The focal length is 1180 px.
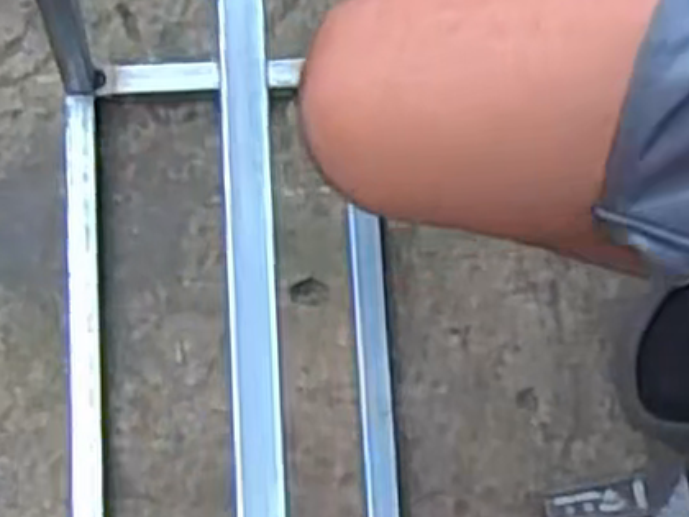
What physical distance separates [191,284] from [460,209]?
12.45 inches

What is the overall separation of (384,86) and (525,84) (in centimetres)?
5.4

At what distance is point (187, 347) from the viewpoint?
76.9 cm

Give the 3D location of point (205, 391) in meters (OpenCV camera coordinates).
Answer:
(-0.091, 0.087, 0.768)

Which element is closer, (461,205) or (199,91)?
(461,205)

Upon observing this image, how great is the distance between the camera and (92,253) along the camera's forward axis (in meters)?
0.76

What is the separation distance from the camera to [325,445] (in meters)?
0.77

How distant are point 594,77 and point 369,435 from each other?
36.1 cm

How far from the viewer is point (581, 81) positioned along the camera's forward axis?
0.47 m

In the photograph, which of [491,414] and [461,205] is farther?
[491,414]

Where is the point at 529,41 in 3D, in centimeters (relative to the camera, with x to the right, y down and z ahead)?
(6.8, -8.2, 46.2)

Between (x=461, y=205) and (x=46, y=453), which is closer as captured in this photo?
(x=461, y=205)

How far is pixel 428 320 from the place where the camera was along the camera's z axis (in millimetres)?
797

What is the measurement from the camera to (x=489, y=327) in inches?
31.55

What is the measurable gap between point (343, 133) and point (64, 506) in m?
0.37

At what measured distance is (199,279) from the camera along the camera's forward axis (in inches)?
30.84

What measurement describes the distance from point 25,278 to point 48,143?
0.09m

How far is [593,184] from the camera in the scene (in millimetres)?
487

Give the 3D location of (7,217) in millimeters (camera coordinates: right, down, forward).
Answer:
(-227, -28, 774)

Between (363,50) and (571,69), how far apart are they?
0.261 feet

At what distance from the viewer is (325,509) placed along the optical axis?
30.13 inches
